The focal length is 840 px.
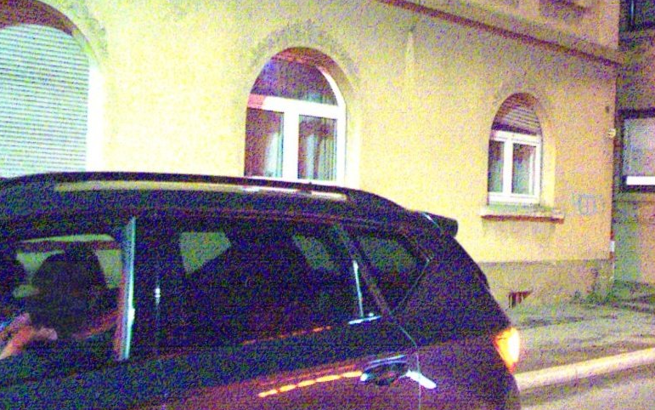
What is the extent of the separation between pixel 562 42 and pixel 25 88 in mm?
7934

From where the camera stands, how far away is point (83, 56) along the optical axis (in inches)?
301

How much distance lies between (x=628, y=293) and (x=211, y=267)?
12618 millimetres

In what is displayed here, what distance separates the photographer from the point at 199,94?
8224mm

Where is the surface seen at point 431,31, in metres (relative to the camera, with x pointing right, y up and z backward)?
(1.29, 2.07, -10.38)

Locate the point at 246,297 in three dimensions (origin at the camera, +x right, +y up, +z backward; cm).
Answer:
(-35, -39, -368)

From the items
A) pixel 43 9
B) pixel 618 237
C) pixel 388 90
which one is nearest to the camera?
pixel 43 9

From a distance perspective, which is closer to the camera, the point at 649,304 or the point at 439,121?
the point at 439,121

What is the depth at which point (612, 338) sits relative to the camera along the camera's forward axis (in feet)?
29.9

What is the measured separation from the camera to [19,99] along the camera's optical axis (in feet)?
24.1

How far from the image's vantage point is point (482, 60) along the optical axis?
36.3ft

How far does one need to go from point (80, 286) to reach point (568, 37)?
10.8 metres

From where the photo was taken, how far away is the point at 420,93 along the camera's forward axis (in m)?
10.3

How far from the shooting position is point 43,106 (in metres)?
7.42

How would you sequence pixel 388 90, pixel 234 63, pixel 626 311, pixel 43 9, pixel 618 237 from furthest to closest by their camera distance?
pixel 618 237, pixel 626 311, pixel 388 90, pixel 234 63, pixel 43 9

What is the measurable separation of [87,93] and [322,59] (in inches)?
112

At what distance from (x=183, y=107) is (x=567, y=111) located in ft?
21.5

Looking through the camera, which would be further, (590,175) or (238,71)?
(590,175)

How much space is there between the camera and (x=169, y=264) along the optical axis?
2.72 m

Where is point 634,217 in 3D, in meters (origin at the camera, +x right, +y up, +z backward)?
(6.05, -0.23, -16.34)

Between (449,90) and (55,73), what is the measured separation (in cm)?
503

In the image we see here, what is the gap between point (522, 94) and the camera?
12068 millimetres

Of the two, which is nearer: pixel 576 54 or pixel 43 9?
pixel 43 9
